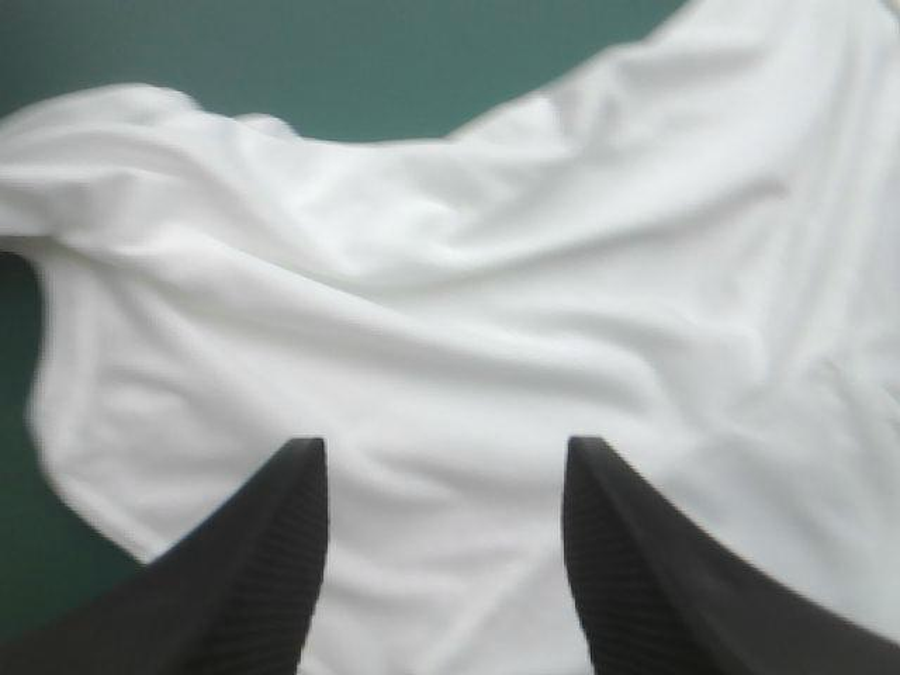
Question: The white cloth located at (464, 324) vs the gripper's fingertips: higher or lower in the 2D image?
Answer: higher

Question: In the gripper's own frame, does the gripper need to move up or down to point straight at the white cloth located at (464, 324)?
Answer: down

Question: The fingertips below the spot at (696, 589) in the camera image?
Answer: no

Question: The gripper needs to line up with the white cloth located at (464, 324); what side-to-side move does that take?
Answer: 1.0 centimetres to the right

